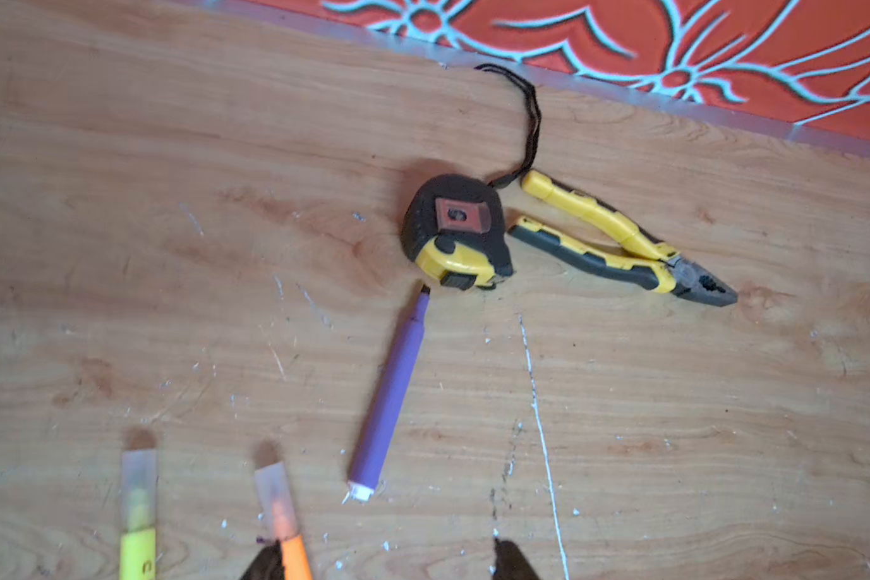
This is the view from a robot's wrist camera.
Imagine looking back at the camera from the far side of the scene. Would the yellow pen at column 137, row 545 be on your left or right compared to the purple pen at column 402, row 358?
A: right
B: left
A

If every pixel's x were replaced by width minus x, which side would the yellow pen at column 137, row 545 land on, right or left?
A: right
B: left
A

